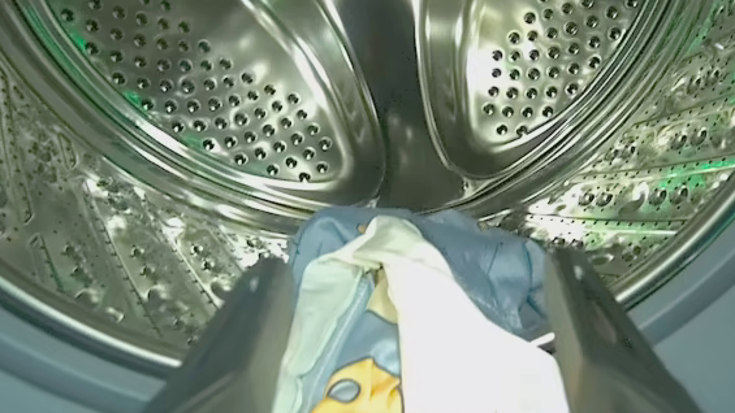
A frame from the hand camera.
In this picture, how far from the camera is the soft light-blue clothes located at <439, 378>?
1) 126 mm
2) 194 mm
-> 2
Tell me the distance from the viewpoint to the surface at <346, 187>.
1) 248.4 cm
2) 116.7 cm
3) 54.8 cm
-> 3
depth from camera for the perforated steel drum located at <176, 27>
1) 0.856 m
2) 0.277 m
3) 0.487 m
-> 3
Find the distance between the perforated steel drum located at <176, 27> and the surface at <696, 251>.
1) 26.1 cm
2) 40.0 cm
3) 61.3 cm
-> 2
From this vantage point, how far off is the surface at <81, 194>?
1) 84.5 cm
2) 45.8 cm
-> 2
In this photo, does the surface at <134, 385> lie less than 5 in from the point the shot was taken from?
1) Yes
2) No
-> 2
